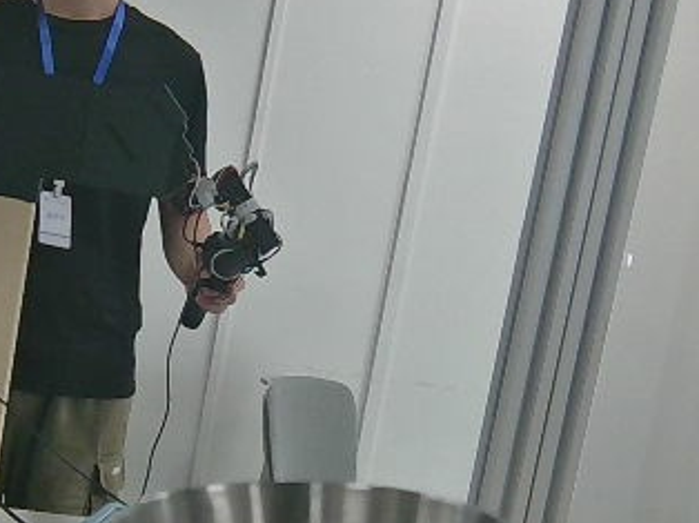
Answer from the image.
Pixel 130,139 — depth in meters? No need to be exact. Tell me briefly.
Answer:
That's 1.2 meters.
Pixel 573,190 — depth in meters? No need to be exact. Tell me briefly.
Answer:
That's 0.7 meters.
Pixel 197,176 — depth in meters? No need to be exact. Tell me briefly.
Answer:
That's 1.3 meters.
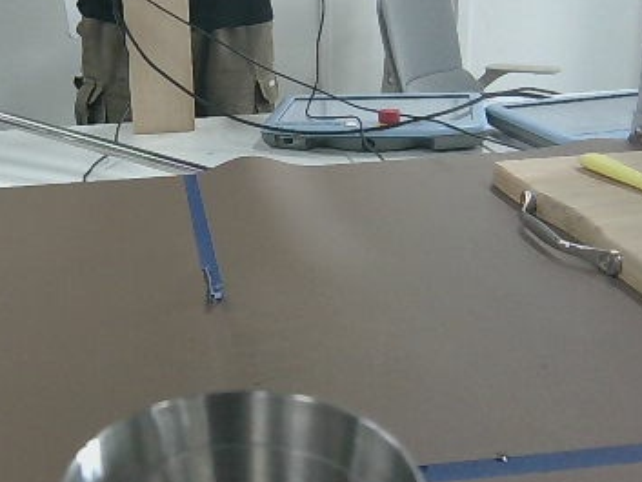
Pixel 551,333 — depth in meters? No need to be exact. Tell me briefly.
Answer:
That's 0.4 meters.
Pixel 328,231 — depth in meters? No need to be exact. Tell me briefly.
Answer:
That's 0.5 meters.
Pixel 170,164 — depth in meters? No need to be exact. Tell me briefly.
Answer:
That's 0.9 meters.
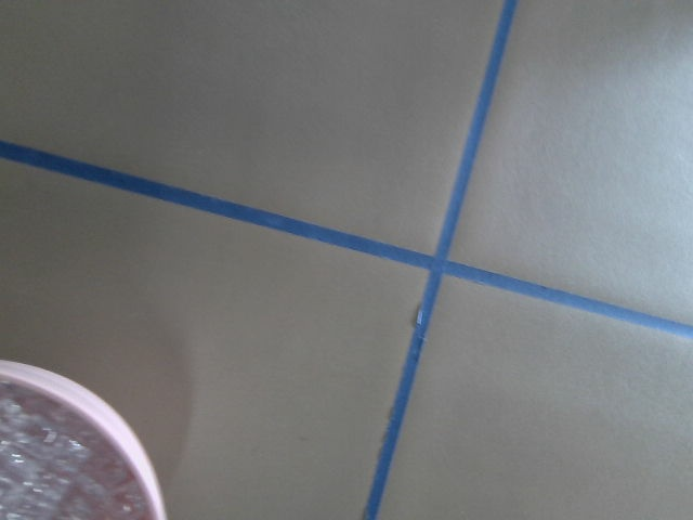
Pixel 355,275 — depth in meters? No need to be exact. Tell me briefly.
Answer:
That's 0.3 meters.
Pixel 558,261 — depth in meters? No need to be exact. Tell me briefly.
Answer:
That's 0.4 meters.
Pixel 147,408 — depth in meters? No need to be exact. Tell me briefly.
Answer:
That's 0.3 meters.
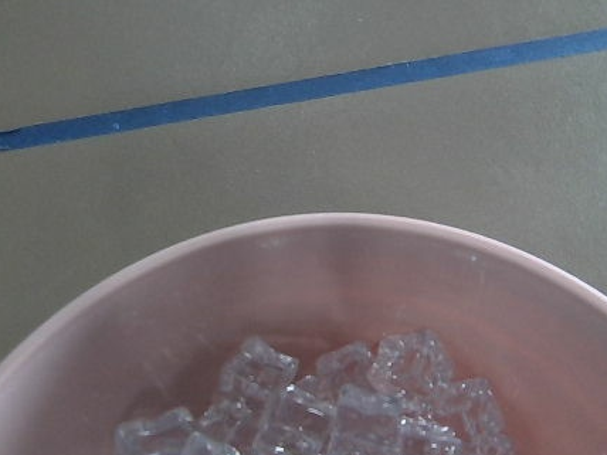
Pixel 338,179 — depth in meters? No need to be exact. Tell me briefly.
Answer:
That's 0.3 meters.
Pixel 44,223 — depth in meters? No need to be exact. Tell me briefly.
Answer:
That's 0.3 meters.
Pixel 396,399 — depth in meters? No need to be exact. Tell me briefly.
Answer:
That's 0.2 meters.
